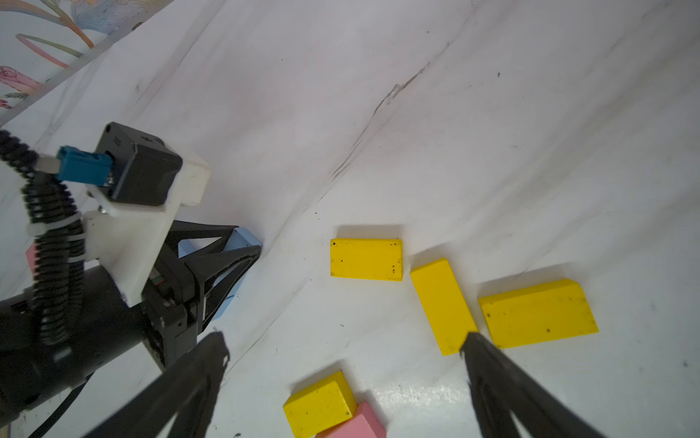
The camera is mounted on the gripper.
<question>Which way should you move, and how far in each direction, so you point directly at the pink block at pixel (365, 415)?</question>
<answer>19 millimetres right, 144 millimetres down</answer>
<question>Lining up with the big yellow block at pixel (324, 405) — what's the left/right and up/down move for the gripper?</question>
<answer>16 millimetres left, 145 millimetres down</answer>
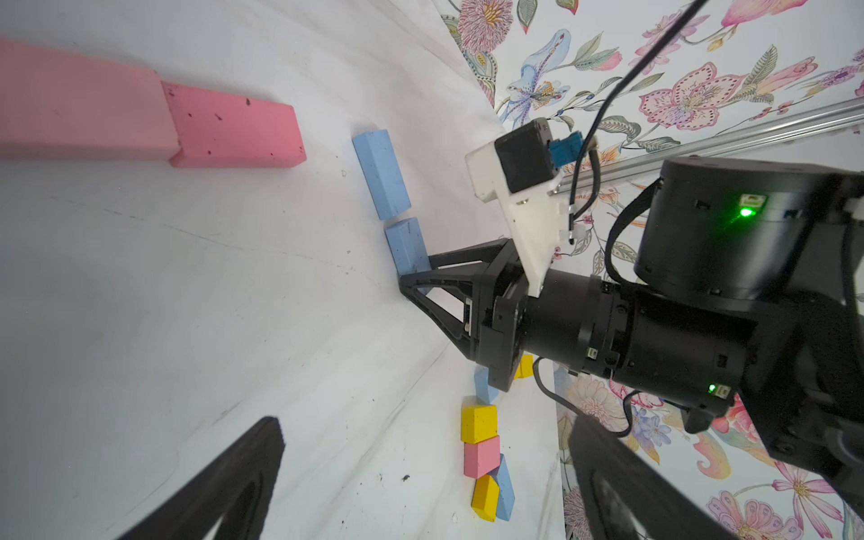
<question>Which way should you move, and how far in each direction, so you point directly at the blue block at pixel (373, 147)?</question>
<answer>40 millimetres left, 59 millimetres up</answer>
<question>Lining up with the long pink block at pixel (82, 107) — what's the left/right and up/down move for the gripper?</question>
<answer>114 millimetres left, 86 millimetres up</answer>
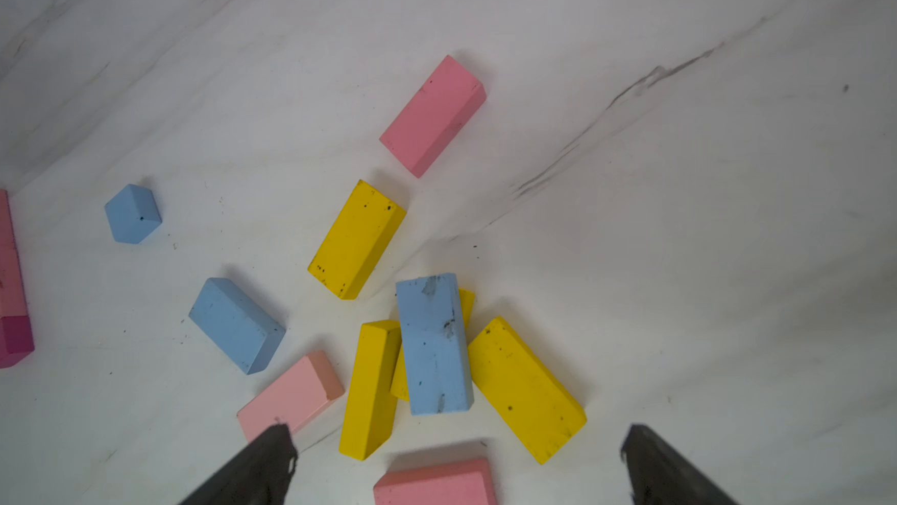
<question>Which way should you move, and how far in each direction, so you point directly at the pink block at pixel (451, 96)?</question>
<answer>4 millimetres left, 75 millimetres up</answer>
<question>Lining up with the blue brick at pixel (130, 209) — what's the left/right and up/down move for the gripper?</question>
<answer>238 millimetres left, 3 millimetres up</answer>
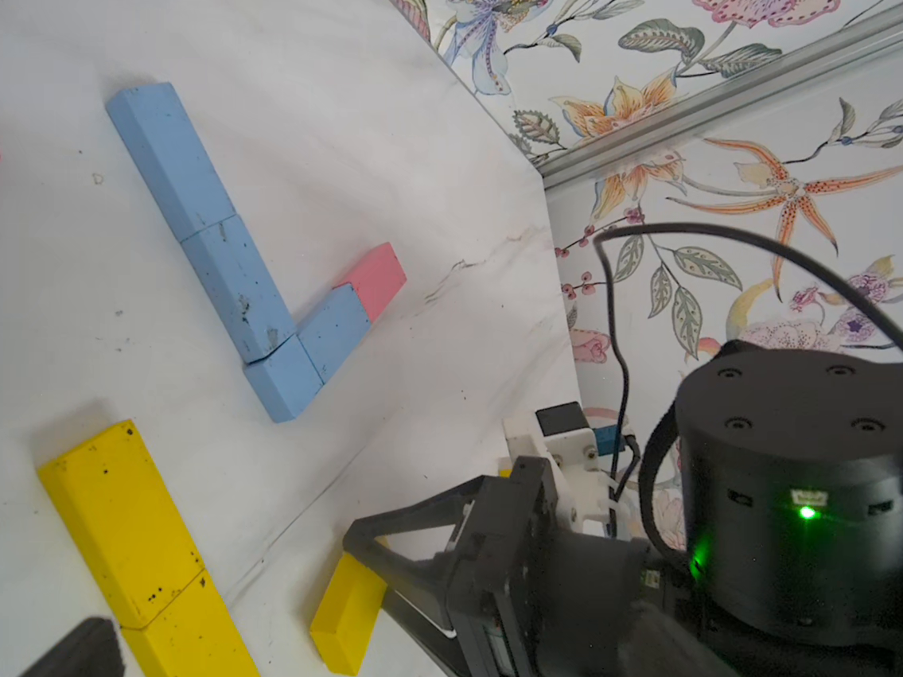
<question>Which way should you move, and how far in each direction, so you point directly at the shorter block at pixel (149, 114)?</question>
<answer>97 millimetres left, 68 millimetres up</answer>
